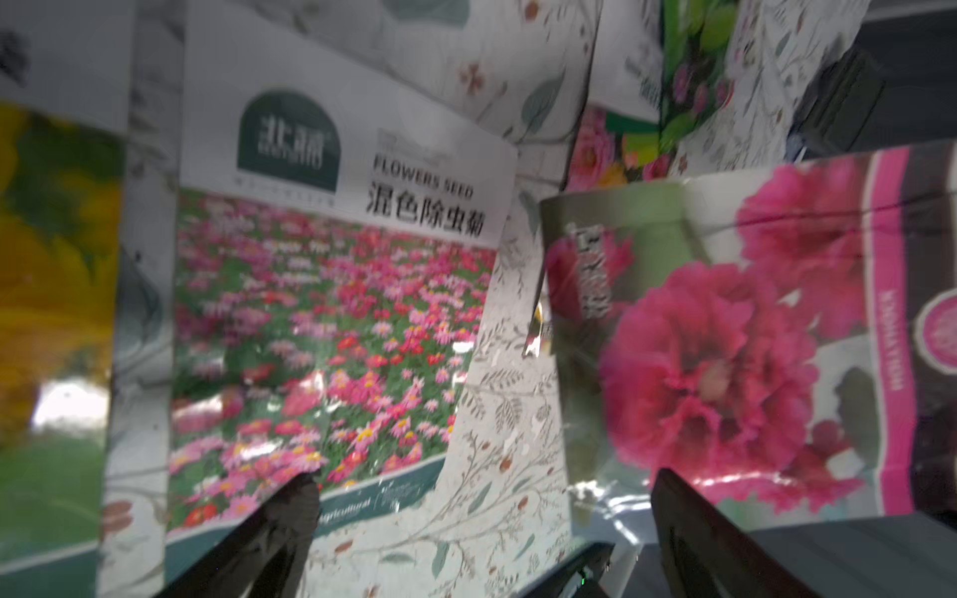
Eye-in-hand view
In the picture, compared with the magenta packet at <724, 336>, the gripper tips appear lower.
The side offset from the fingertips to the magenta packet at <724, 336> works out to 7.5 centimetres right.
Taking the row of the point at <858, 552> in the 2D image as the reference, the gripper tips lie above it.
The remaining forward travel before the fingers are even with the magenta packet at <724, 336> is 2.3 centimetres.
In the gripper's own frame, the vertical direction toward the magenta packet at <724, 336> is up.
